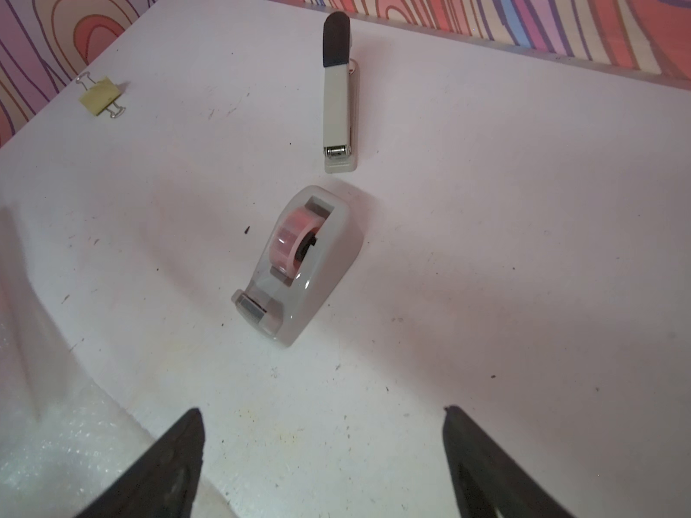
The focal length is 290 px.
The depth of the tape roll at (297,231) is 21 cm.
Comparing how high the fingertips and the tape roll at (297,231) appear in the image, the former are lower.
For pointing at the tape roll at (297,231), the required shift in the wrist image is up.
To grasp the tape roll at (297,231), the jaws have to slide left.
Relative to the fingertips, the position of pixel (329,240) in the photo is higher.
